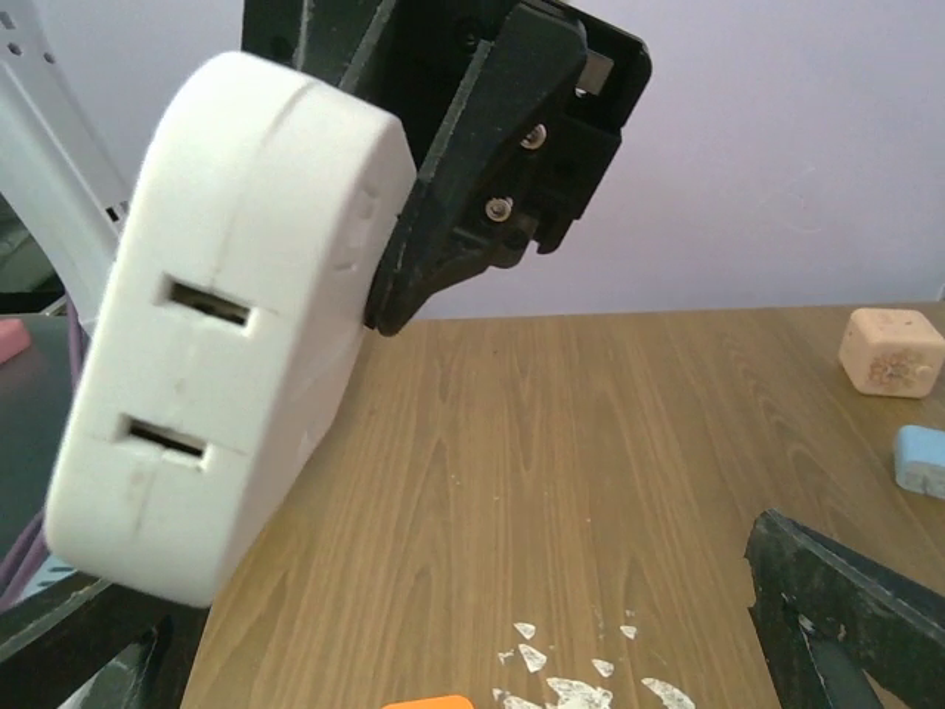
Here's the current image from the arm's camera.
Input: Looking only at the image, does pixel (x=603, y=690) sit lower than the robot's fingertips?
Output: yes
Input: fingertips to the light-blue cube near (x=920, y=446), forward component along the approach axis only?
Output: 0.258 meters
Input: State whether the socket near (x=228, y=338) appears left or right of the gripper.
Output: left
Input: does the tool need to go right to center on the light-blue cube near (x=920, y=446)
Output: yes
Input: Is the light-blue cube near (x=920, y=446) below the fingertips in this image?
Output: no
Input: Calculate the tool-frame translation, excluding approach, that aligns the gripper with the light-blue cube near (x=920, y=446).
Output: 0.310 meters to the right, then 0.160 meters down
